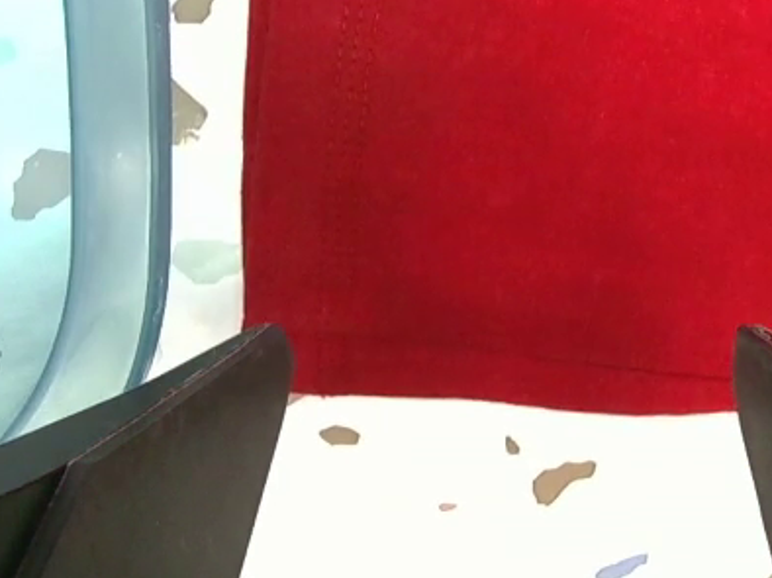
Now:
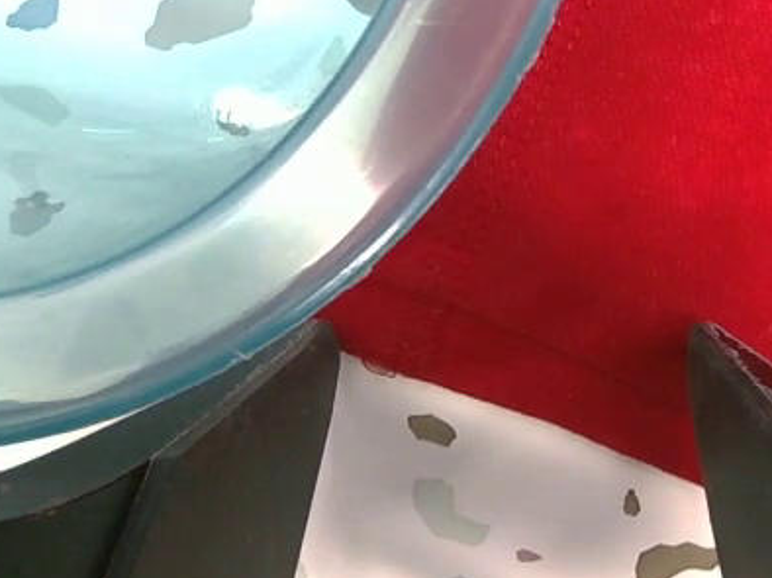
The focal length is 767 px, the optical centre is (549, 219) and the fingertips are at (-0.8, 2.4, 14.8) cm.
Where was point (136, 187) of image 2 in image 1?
[49, 326]
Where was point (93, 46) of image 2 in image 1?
out of view
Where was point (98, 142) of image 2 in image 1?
[8, 302]
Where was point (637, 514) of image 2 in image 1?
[519, 452]
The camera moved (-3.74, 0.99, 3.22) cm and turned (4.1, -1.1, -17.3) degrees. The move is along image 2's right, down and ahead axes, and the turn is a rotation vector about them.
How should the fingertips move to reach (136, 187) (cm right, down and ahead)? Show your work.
Same point in image 1: (49, 326)
Lens distortion: small
With the camera's turn undone = (49, 326) rotated by (-4.1, 1.1, 17.3) degrees = (50, 229)
Parallax in x = 50 - 136 = -86 px
Pixels from centre = 50 - 549 = -499 px
Depth = (focal length * move right - pixels from centre * move ahead) / parallax = (767 * (-3.74) - (-499) * 3.22) / (-86) = (-2868.58 - (-1606.78)) / (-86) = -1261.8 / (-86) = 14.7 cm
Right of the camera = (x - centre x) * depth / focal length = (136 - 549) * 14.7 / 767 = -7.9 cm
Down from the camera = (y - centre y) * depth / focal length = (187 - 219) * 14.7 / 767 = -0.6 cm
From the fingertips = (right, down, depth) - fingertips = (-7.9, -0.6, 14.7) - (-0.8, 2.4, 14.8) = (-7.1, -3.0, -0.1) cm
Would closing now pinch that exact spot? no
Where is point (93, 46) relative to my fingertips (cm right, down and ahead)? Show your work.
Same point in image 1: out of view, so can't triangulate
Estimated depth ~ 14.6 cm
Right of the camera ~ -8.8 cm
Down from the camera ~ -3.4 cm
From the fingertips = (right, down, depth) - fingertips = (-8.8, -3.4, 14.6) - (-0.8, 2.4, 14.8) = (-8.0, -5.8, -0.2) cm
Would closing now pinch that exact spot? no
